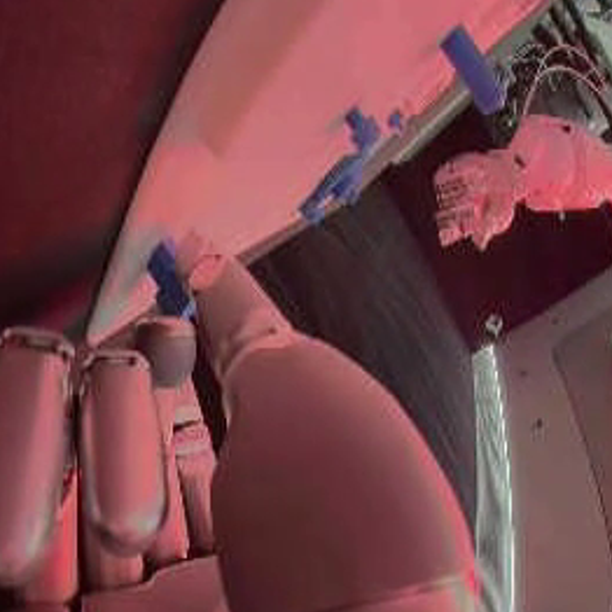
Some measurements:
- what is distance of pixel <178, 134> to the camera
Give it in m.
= 0.083
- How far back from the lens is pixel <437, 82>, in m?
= 0.264
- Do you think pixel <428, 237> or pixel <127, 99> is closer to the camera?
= pixel <127, 99>
